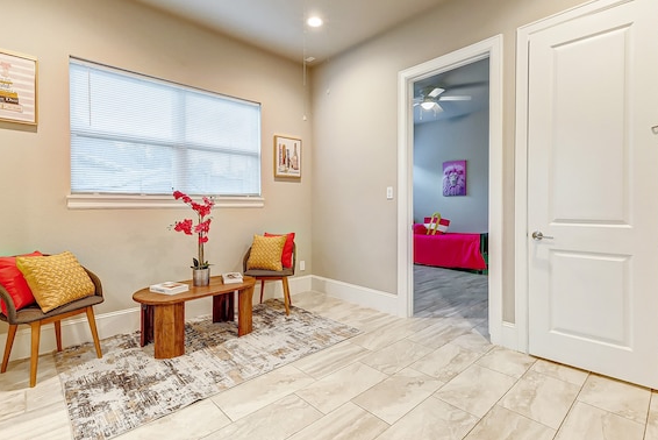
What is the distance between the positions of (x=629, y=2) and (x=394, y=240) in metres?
2.42

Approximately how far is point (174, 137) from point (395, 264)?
2.58m

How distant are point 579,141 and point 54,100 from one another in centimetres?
391

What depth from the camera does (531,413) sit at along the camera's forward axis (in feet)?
5.86

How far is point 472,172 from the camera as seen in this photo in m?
7.09

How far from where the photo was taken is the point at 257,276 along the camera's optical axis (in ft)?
11.0

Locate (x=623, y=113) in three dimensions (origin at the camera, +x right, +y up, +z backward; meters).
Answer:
(1.84, 0.66, -2.01)

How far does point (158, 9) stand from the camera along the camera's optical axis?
304 centimetres

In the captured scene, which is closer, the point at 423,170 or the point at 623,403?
the point at 623,403

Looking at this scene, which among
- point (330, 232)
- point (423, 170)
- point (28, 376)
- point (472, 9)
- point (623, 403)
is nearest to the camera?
point (623, 403)

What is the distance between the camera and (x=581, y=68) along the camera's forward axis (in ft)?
7.10

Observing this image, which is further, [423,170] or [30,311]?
[423,170]

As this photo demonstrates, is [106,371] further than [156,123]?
No

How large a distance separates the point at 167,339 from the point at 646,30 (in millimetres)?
3721

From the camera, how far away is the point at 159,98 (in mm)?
3150

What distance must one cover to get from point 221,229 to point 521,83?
10.1 feet

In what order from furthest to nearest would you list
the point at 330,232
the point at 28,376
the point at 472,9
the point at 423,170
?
the point at 423,170
the point at 330,232
the point at 472,9
the point at 28,376

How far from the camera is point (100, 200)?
9.19 ft

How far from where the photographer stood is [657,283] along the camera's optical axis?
1.95m

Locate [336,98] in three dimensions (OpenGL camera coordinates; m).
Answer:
(0.09, 1.49, -3.96)

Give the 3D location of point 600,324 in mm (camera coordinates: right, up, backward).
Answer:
(1786, -682, -2159)

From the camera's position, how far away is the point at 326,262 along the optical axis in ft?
13.7

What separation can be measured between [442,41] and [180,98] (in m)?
2.59
